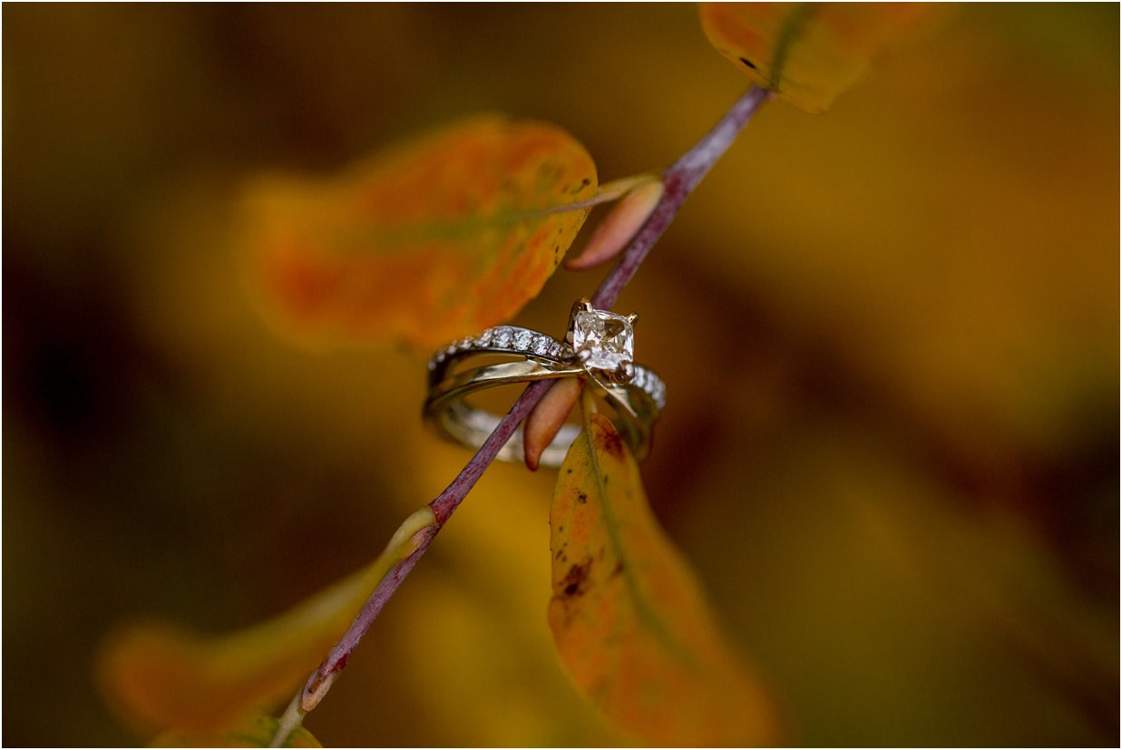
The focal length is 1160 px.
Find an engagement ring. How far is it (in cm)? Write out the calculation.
Location: (545, 360)
Opposite edges: (429, 387), (658, 375)
Apparent size = sqrt((658 - 429)**2 + (387 - 375)**2) = 229 px
True size ~ 2.1 cm
Depth = focal length * true size / apparent size = 1160 * 2.1 / 229 = 10.6 cm
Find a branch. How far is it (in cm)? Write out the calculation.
Location: (523, 407)
Opposite edges: (276, 744), (756, 89)
Apparent size = sqrt((756 - 276)**2 + (744 - 89)**2) = 812 px
True size ~ 6.5 cm
Depth = focal length * true size / apparent size = 1160 * 6.5 / 812 = 9.3 cm
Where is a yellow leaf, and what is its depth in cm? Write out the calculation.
Location: (419, 233)
Opposite edges: (254, 280), (593, 183)
Apparent size = sqrt((593 - 254)**2 + (280 - 183)**2) = 353 px
True size ~ 3.1 cm
Depth = focal length * true size / apparent size = 1160 * 3.1 / 353 = 10.2 cm
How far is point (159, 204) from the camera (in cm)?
14.4
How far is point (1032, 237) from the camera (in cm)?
13.6
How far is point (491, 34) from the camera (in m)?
0.142
